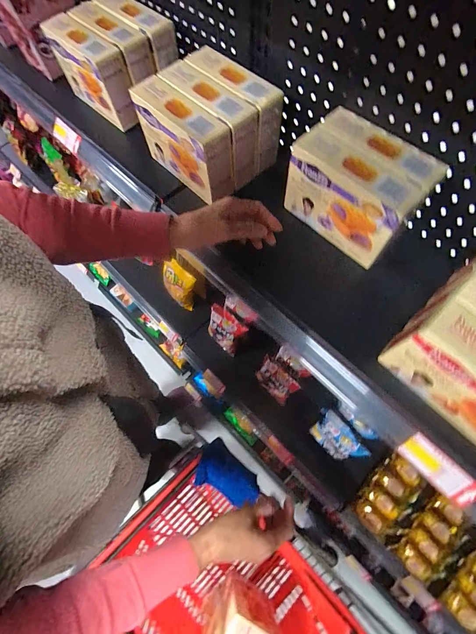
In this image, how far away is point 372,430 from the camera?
2.514 feet

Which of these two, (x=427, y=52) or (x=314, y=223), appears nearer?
(x=427, y=52)

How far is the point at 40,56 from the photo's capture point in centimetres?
60.1

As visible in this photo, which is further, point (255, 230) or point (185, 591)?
point (185, 591)

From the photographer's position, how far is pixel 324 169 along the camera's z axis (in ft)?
1.255

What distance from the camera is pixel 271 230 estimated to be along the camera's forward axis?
0.449 m

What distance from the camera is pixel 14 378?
0.658ft

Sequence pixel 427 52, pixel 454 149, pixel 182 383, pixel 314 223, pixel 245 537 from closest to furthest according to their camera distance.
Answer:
pixel 427 52 < pixel 454 149 < pixel 245 537 < pixel 314 223 < pixel 182 383

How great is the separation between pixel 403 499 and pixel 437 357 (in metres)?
0.698

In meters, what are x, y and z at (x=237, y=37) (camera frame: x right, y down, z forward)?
(0.000, -0.434, 0.465)

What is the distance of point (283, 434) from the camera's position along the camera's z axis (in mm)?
1073

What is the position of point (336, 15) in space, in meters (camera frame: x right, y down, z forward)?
(0.114, -0.351, 0.348)

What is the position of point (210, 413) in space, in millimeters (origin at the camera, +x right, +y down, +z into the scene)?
(-113, 396, 1222)

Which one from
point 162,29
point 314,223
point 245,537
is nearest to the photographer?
point 245,537

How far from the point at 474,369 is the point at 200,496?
730mm

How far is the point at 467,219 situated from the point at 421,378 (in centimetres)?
22.8

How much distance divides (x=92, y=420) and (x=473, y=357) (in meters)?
0.381

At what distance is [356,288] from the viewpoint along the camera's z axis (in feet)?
1.901

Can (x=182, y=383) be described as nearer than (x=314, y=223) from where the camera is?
No

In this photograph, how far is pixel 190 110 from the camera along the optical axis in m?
0.424

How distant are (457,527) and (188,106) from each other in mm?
1111

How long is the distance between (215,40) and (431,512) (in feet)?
3.817

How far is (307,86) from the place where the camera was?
0.433m
